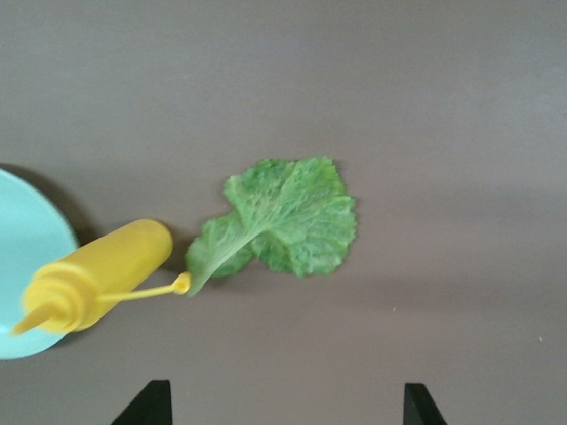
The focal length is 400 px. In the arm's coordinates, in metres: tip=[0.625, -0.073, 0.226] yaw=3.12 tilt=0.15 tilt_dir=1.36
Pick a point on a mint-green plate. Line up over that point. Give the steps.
Mint-green plate: at (29, 235)
Going straight down, the gripper lands at: (309, 252)
Offset right in the picture ≈ -0.272 m
Offset up in the picture ≈ 0.015 m
Picture right, in the arm's axes = (cos(yaw), sin(yaw)) = (cos(3.12), sin(3.12)) = (-1.000, 0.022)
Picture up, in the arm's axes = (-sin(yaw), cos(yaw)) = (-0.022, -1.000)
Move = offset right × picture right + offset up × picture up = -0.272 × (-1.000, 0.022) + 0.015 × (-0.022, -1.000) = (0.272, -0.021) m
Goal = tip + move = (0.625, -0.073) + (0.272, -0.021) = (0.897, -0.094) m
Length of the move = √(0.272² + (-0.021)²) = 0.273 m
Lined up already (within 0.02 m)? 0.273 ≥ 0.02, so no
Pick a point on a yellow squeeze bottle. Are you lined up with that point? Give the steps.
Yellow squeeze bottle: at (76, 289)
Going straight down, the gripper lands at: (309, 252)
Offset right in the picture ≈ -0.138 m
Offset up in the picture ≈ 0.014 m (measured in the arm's xy plane; from this camera angle, the point appears below the landing spot)
Picture right, in the arm's axes = (cos(yaw), sin(yaw)) = (cos(3.12), sin(3.12)) = (-1.000, 0.022)
Picture up, in the arm's axes = (-sin(yaw), cos(yaw)) = (-0.022, -1.000)
Move = offset right × picture right + offset up × picture up = -0.138 × (-1.000, 0.022) + 0.014 × (-0.022, -1.000) = (0.138, -0.017) m
Goal = tip + move = (0.625, -0.073) + (0.138, -0.017) = (0.763, -0.090) m
Length of the move = √(0.138² + (-0.017)²) = 0.139 m
Lined up (within 0.02 m)? 0.139 ≥ 0.02, so no
